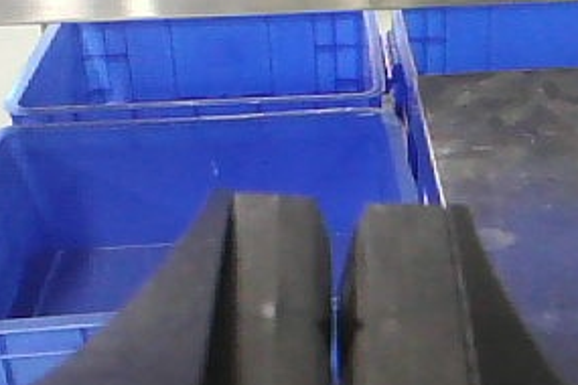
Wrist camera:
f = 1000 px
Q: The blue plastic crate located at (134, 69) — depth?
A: 1.370 m
